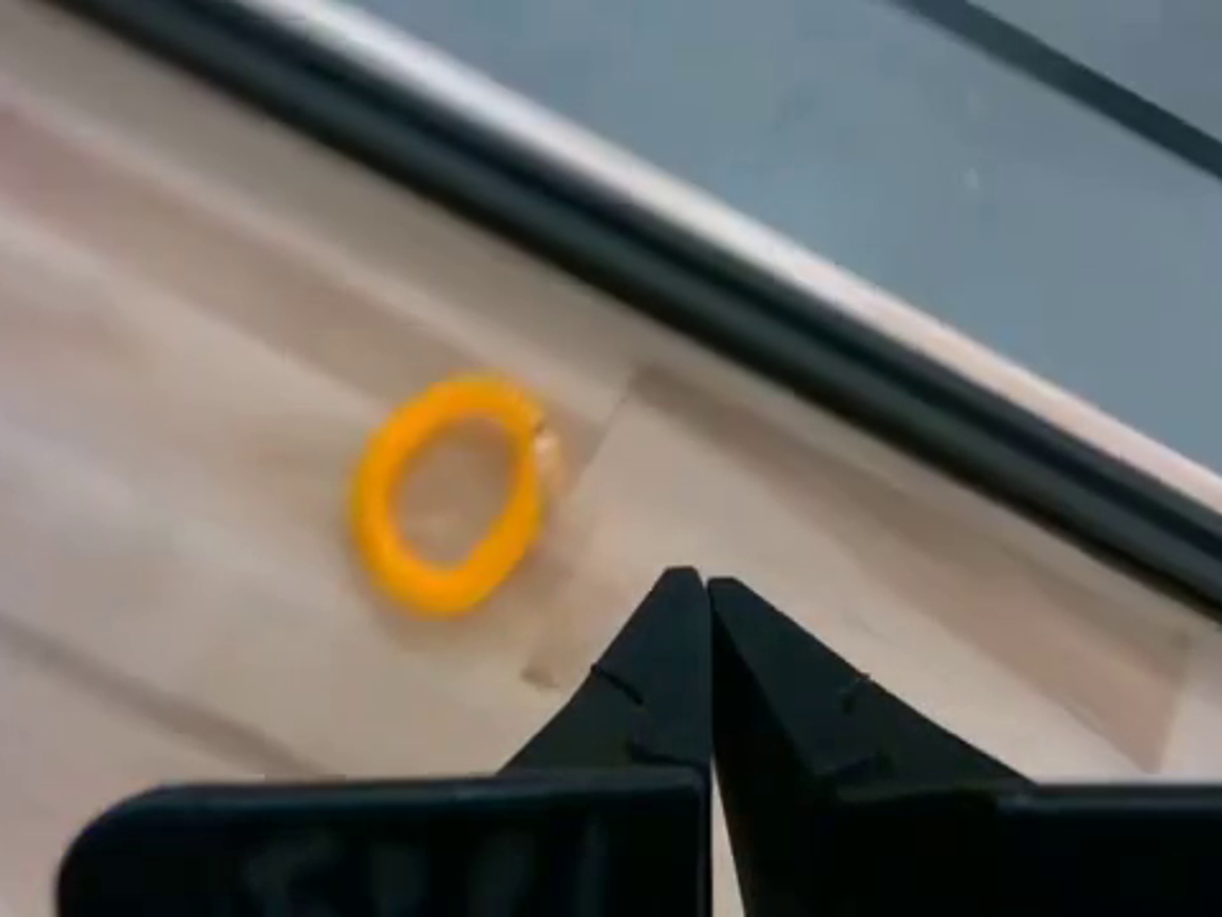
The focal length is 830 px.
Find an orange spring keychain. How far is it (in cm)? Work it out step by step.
Position in the image: (441, 589)
Opposite edges: (374, 571), (538, 407)
Span in pixels = sqrt((538 - 374)^2 + (571 - 407)^2) = 232 px
Actual span ≈ 6.8 cm
Depth = focal length * actual span / span in pixels = 830 * 6.8 / 232 = 24.3 cm
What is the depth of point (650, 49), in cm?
126.1
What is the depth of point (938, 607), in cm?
27.1
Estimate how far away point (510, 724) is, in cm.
23.2
